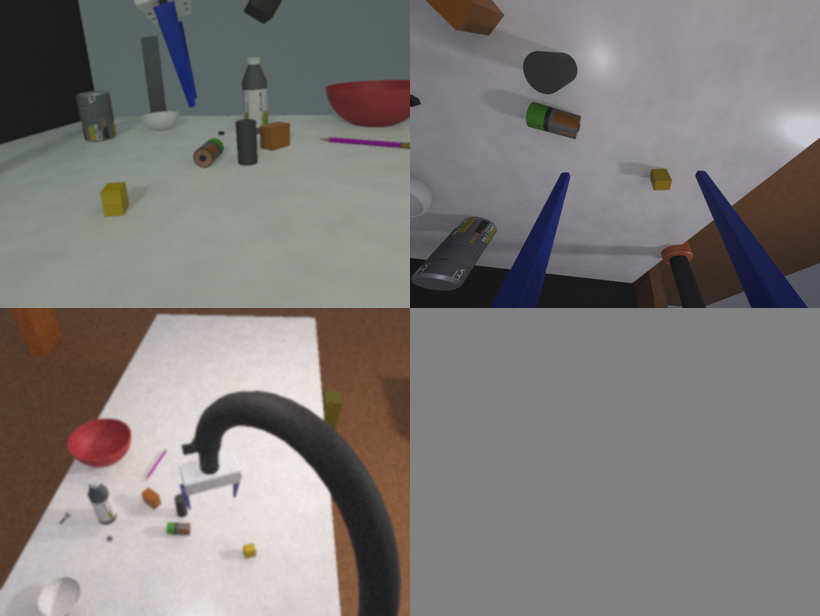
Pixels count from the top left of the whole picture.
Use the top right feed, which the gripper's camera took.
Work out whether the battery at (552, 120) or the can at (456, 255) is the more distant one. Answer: The can.
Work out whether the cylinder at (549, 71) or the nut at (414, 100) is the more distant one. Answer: The nut.
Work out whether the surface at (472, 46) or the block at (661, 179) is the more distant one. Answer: The block at (661, 179).
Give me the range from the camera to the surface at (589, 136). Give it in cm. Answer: Approx. 23.0 cm.
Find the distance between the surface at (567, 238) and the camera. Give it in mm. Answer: Approx. 398 mm.
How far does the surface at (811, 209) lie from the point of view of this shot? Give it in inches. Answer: Approx. 66.6 in.
